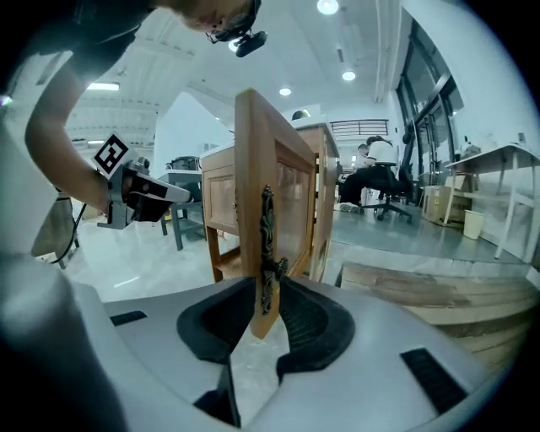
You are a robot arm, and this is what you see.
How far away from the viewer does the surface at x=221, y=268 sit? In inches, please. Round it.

24 inches

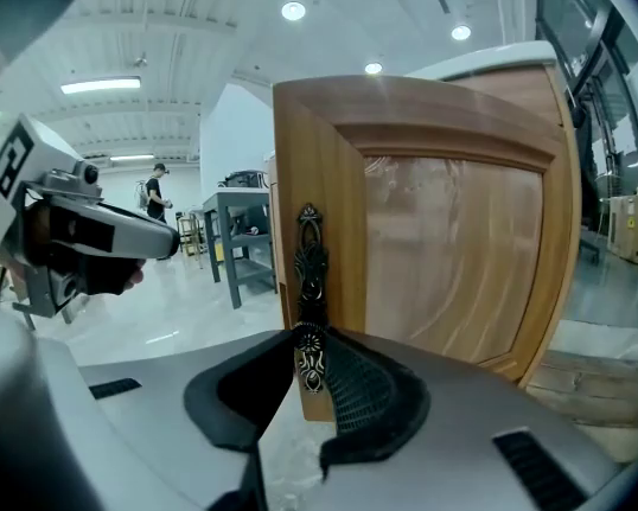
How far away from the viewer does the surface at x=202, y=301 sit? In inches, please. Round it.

47 inches

